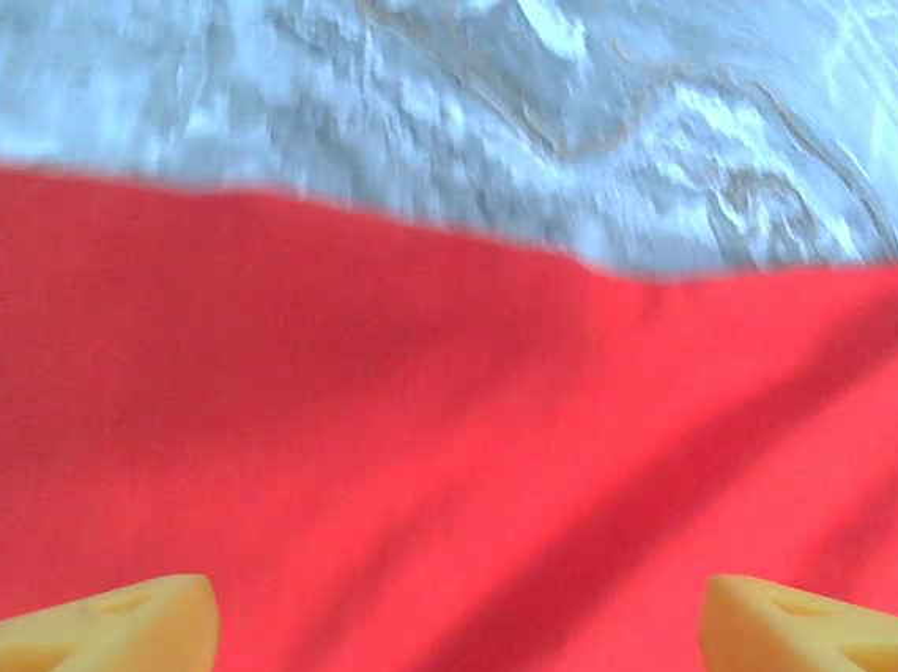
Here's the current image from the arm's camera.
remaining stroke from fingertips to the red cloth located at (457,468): 58 millimetres
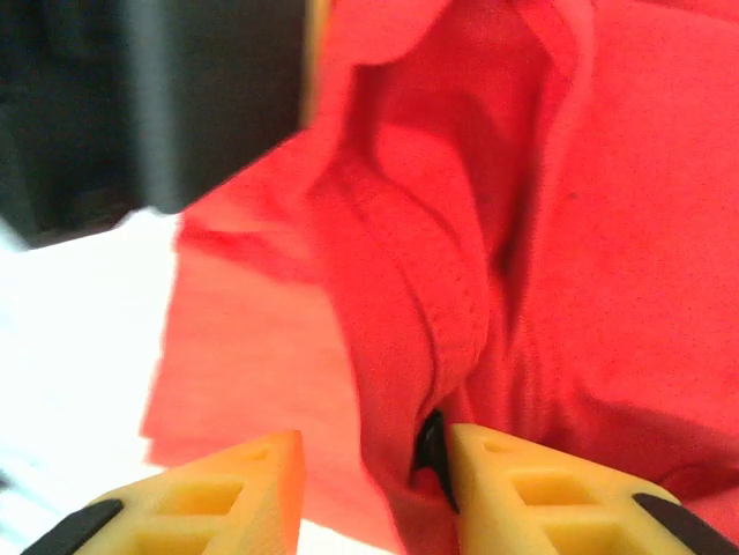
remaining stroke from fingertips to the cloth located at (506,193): 64 millimetres
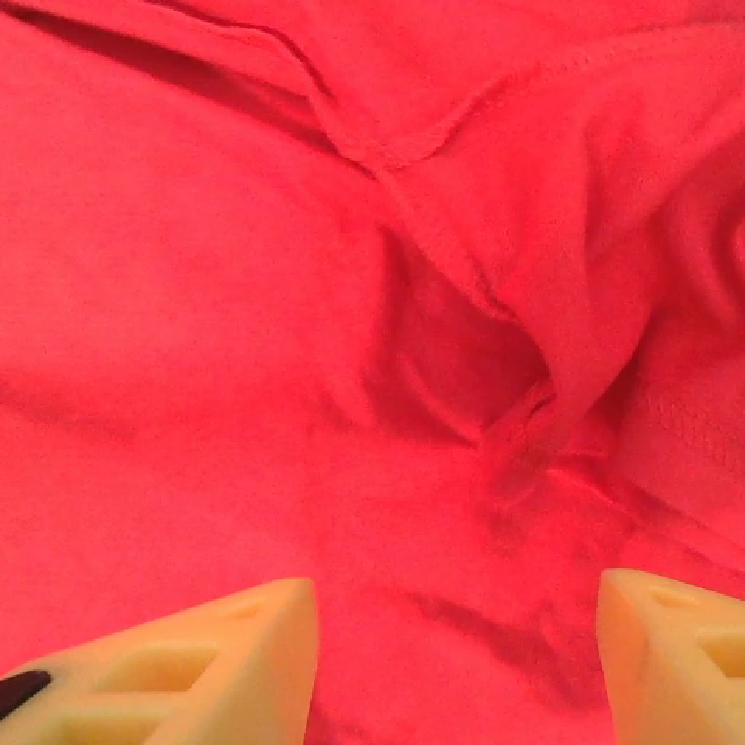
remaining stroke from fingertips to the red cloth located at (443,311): 75 millimetres
